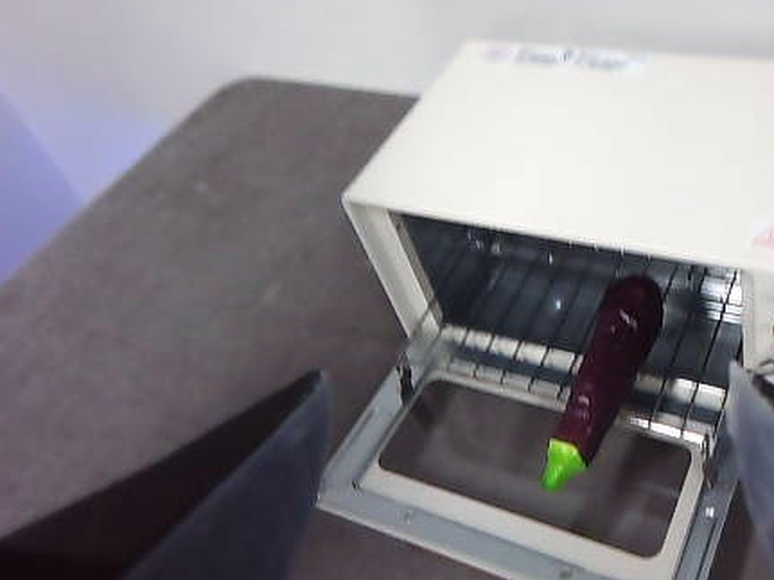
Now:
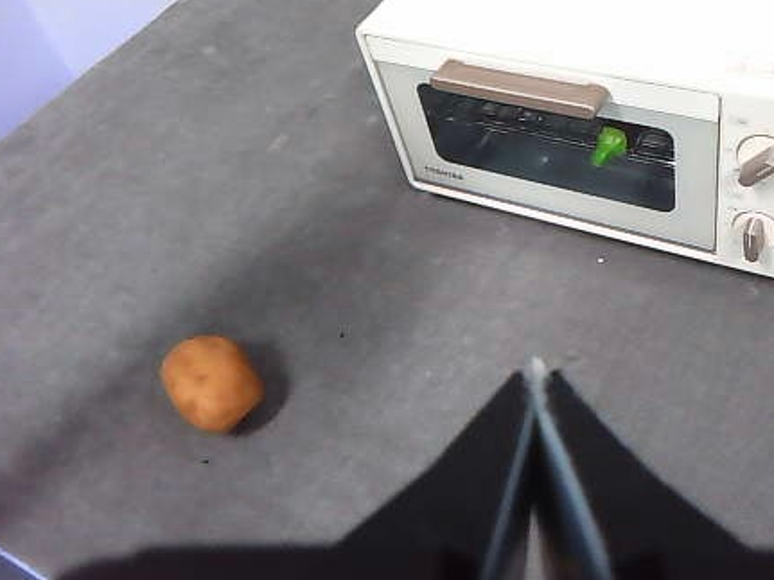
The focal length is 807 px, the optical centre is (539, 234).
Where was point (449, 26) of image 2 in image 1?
[443, 192]
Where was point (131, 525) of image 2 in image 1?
out of view
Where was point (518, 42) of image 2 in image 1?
[518, 210]
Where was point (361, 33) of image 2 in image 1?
[348, 203]
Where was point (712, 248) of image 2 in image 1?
hidden
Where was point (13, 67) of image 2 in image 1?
[16, 190]
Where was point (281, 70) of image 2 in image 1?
[276, 207]
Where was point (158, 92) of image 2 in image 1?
[149, 237]
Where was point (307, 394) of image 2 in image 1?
out of view
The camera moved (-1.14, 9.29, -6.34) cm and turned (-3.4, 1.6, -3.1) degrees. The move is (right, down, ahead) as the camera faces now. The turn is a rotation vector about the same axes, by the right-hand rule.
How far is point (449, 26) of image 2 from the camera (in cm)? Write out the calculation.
Match in image 1: (443, 192)
Lens distortion: small
With the camera's turn undone = (443, 192) rotated by (3.4, -1.6, 3.1) degrees = (423, 138)
Shift in y = 138 - 26 = 112 px
Pixels from centre = 138 - 234 = -96 px
Depth = (focal length * move down - pixels from centre * move ahead) / shift = (807 * 9.29 - (-96) * (-6.34)) / 112 = (7497.03 - 608.64) / 112 = 6888.39 / 112 = 61.5 cm
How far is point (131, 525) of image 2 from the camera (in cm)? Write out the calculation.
Match in image 1: out of view, so can't triangulate
Estimated depth: about 59.4 cm
